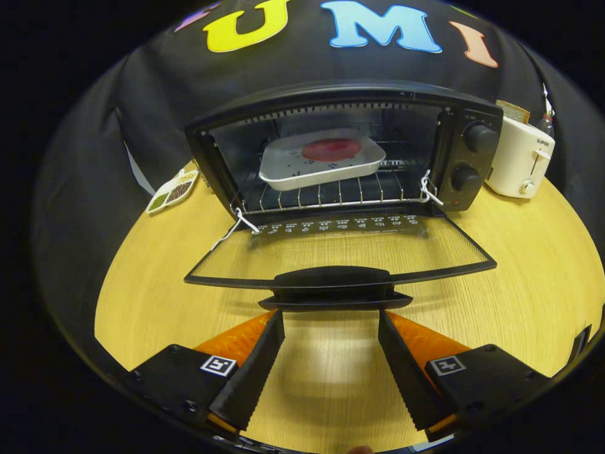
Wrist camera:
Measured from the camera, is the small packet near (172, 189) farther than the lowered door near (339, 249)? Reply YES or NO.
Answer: YES
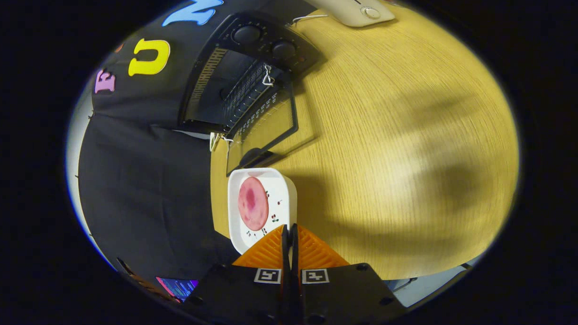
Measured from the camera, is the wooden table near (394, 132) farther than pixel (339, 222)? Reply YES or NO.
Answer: NO
